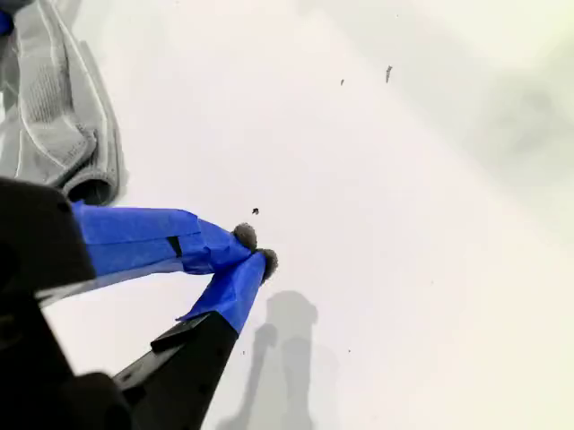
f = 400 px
What's the depth of pixel x=239, y=123 in this frame? 23.3 cm
If I'm looking through this camera, how far away is pixel x=548, y=258? 13.4 cm
Find the real distance, not the image one, between pixel x=398, y=265 and pixel x=87, y=94. 29.5 cm
Would you say pixel x=326, y=273 is behind pixel x=441, y=385, depth-wise, from the camera's view? Return a boolean. True
How much more distant than pixel x=398, y=265 is pixel x=87, y=94? 17.5 cm
How far apart are pixel x=548, y=258 and pixel x=441, y=385 in real space, point to point? 5.5 cm
